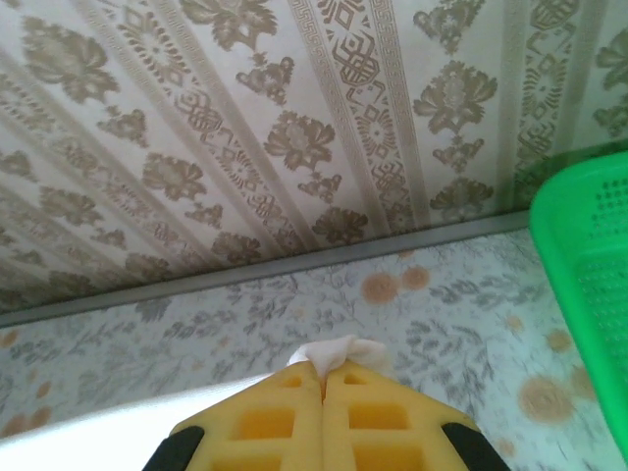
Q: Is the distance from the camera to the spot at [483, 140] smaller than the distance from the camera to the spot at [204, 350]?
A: yes
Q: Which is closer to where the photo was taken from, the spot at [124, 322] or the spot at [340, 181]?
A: That's the spot at [340, 181].
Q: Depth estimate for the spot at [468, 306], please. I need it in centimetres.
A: 38.3 cm from the camera.
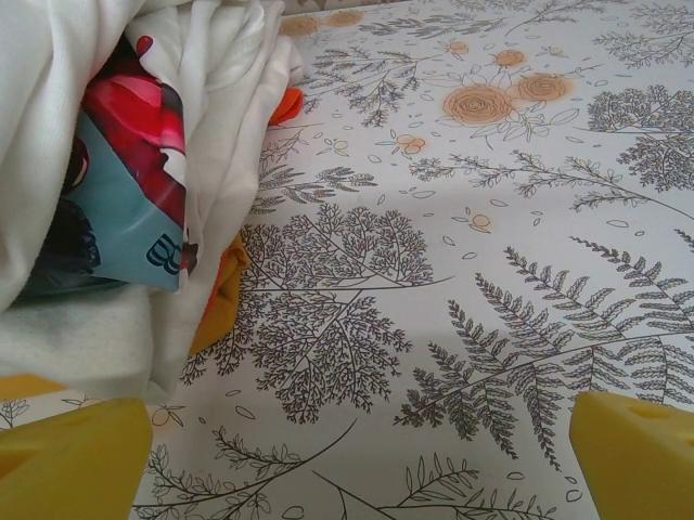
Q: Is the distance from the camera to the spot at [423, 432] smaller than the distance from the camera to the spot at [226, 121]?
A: yes
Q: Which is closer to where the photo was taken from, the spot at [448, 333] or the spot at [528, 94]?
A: That's the spot at [448, 333].
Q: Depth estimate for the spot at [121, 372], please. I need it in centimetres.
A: 11.1 cm from the camera.
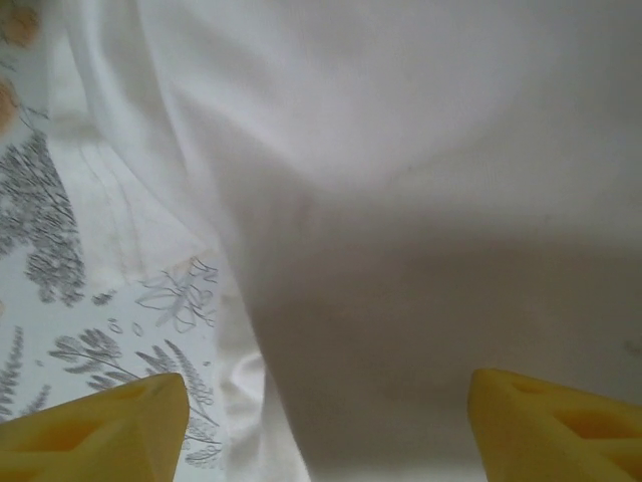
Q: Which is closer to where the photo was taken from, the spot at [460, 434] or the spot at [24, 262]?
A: That's the spot at [460, 434].
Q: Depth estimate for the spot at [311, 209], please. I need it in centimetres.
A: 13.7 cm from the camera.
